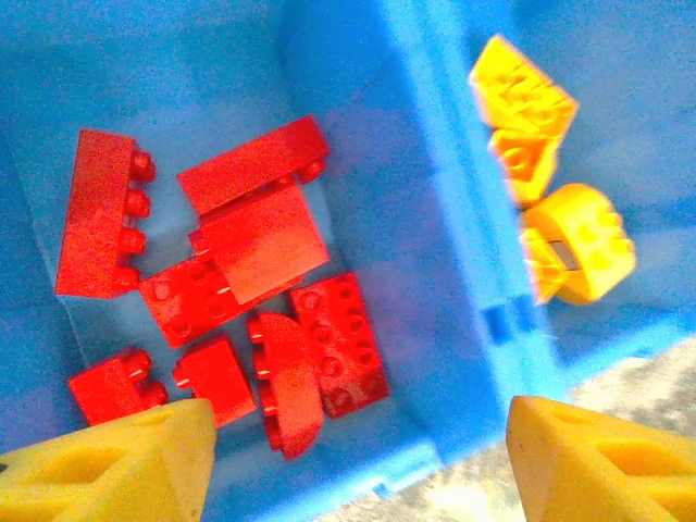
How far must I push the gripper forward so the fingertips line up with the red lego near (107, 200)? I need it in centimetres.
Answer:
about 8.6 centimetres
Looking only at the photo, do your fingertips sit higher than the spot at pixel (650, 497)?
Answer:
yes
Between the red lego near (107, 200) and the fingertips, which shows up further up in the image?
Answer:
the red lego near (107, 200)
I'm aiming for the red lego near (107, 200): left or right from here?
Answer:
left
